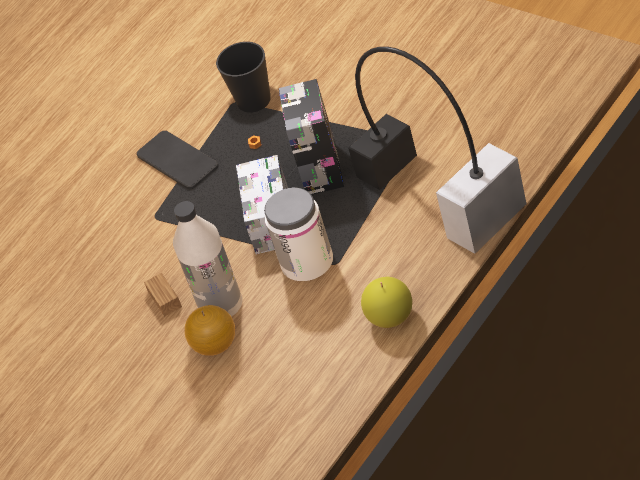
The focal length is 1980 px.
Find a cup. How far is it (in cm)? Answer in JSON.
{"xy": [245, 75], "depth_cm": 320.3}
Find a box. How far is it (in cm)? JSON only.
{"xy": [311, 137], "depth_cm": 303.3}
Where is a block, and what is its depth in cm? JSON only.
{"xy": [163, 294], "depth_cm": 301.6}
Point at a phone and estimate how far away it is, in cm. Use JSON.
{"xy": [177, 159], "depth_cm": 323.0}
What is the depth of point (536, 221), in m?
4.033
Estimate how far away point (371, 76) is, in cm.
327.8
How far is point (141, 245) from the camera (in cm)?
313.0
